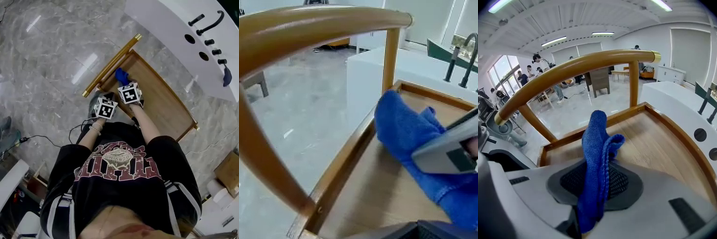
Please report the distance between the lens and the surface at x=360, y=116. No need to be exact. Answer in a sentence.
I'd estimate 1.08 m.
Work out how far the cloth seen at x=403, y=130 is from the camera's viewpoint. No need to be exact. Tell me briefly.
0.14 m from the camera.
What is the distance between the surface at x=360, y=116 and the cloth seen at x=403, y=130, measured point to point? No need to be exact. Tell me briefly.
Best guess: 0.93 m.
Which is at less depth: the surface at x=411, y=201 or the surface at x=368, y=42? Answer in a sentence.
The surface at x=411, y=201 is the nearer one.
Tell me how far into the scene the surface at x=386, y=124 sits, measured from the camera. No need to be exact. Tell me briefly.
Roughly 0.16 m from the viewpoint.
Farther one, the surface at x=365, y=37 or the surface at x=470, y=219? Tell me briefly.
Farther: the surface at x=365, y=37
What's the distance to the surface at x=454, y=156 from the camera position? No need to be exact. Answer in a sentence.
It's roughly 0.08 m from the lens.
